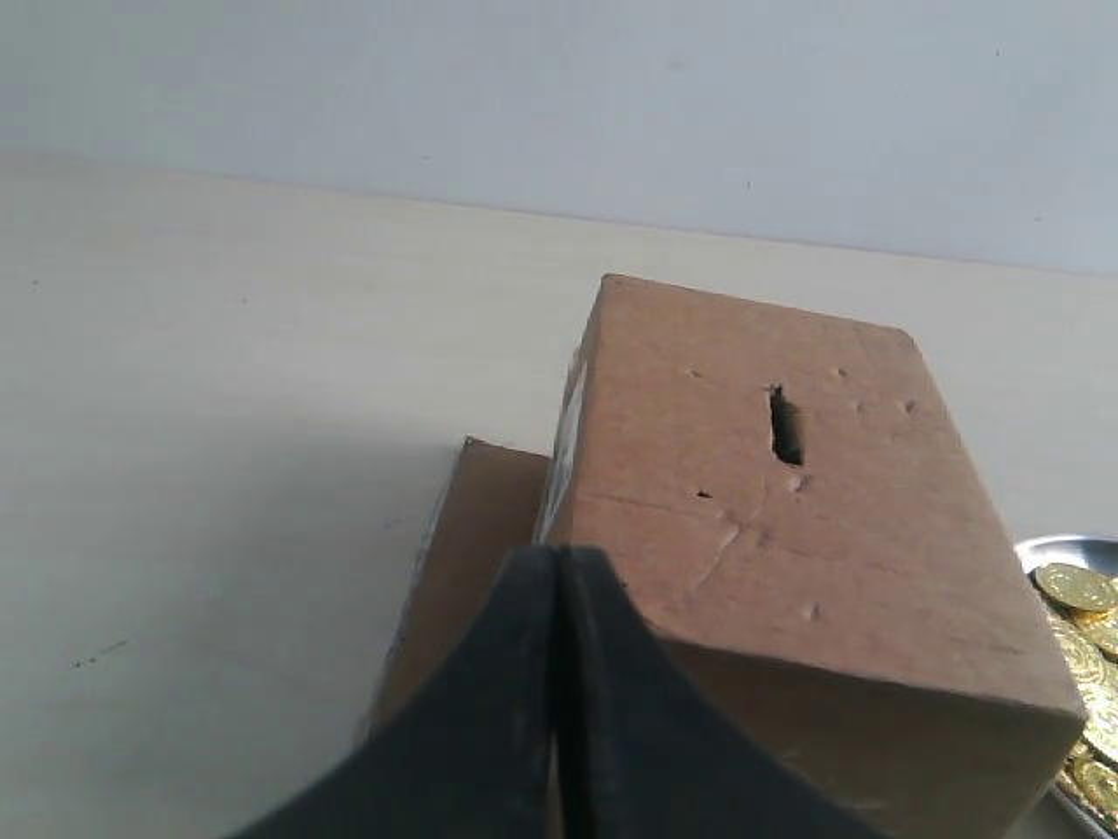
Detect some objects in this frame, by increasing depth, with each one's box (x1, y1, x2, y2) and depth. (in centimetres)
- brown cardboard box: [538, 276, 1083, 839]; 25.9 cm
- gold coin: [1080, 675, 1118, 762]; 34.4 cm
- gold coin: [1046, 610, 1108, 685]; 36.0 cm
- gold coin: [1073, 610, 1118, 657]; 37.6 cm
- brown cardboard box: [372, 439, 549, 725]; 38.8 cm
- gold coin: [1034, 563, 1118, 612]; 39.2 cm
- silver metal tray: [1015, 535, 1118, 839]; 41.4 cm

